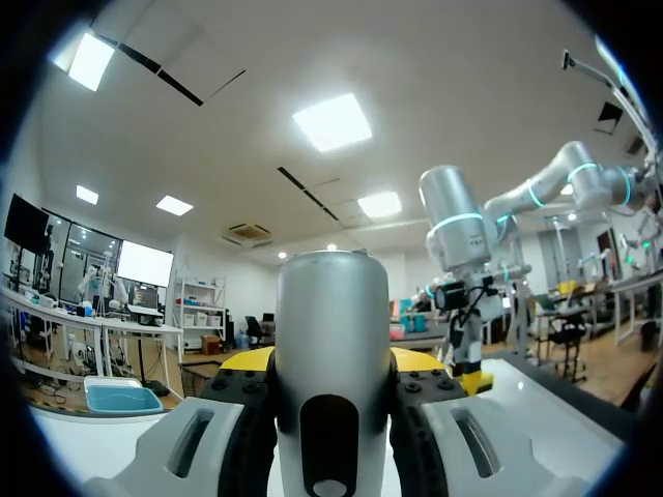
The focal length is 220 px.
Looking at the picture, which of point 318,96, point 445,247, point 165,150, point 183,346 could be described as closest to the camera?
point 445,247

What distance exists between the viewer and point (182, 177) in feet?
7.663

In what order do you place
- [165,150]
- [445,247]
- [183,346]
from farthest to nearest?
[183,346]
[165,150]
[445,247]

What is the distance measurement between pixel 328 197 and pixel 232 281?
3.492 metres

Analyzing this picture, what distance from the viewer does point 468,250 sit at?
0.301 metres

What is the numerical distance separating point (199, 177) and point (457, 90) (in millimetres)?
3179

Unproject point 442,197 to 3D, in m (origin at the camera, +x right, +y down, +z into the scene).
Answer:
(0.182, -0.101, 0.336)

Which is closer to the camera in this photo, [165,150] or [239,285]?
[165,150]

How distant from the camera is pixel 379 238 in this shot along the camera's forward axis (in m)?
4.682

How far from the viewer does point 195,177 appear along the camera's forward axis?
2396 millimetres

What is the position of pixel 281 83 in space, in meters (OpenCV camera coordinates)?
(-0.461, -1.438, 1.360)

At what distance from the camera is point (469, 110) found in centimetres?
149.8

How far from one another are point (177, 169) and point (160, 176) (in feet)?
1.314

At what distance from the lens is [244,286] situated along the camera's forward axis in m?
5.401

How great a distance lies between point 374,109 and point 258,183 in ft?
5.968

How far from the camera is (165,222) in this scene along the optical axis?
3.479 meters

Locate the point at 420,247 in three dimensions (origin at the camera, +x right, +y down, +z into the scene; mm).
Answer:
(2082, -206, 5215)

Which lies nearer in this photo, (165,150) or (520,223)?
(165,150)

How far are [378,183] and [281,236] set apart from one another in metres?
2.532

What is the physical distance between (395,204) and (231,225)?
305.0 centimetres

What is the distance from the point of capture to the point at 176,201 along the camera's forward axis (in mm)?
2806

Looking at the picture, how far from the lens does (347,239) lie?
4750 millimetres

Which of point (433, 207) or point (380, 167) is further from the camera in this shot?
point (380, 167)
